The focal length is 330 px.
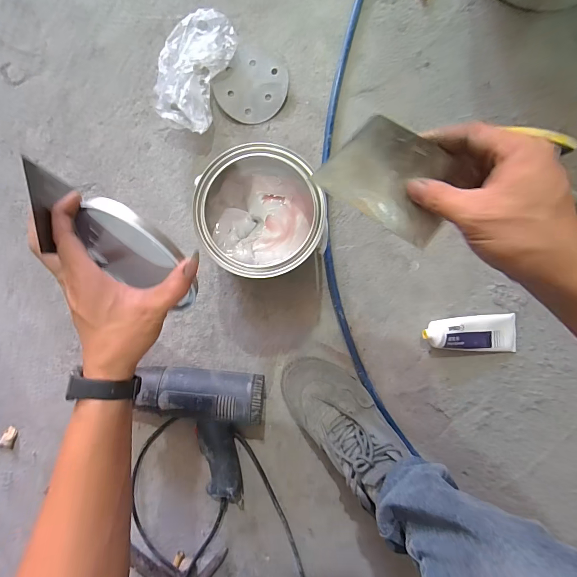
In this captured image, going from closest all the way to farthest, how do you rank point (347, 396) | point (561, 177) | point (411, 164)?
point (561, 177) → point (411, 164) → point (347, 396)

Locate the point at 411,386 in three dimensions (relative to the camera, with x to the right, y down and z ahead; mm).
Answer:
(189, 152, 535)

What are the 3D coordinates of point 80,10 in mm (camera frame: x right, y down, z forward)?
(-333, -444, 502)

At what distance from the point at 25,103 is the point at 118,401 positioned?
53.9 centimetres

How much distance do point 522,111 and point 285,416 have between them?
23.52 inches

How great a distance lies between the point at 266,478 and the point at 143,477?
0.196 m

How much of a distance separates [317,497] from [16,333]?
550 millimetres

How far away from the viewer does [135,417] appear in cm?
51.9

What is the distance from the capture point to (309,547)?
1.747 feet

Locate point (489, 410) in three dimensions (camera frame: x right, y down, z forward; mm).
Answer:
(307, 188, 540)

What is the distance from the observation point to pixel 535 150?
0.225 meters

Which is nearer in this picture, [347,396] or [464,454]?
[347,396]

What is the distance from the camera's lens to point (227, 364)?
525 millimetres

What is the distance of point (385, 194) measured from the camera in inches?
11.28

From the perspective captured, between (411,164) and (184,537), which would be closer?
(411,164)

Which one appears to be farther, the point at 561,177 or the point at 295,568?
the point at 295,568

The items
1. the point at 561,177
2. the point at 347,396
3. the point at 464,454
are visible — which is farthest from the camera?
the point at 464,454

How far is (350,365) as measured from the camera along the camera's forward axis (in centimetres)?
52.9

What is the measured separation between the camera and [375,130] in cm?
26.8

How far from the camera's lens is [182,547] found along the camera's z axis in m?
0.529

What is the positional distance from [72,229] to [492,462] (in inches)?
25.66

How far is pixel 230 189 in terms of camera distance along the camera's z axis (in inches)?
16.35

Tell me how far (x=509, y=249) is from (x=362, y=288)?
1.011 ft
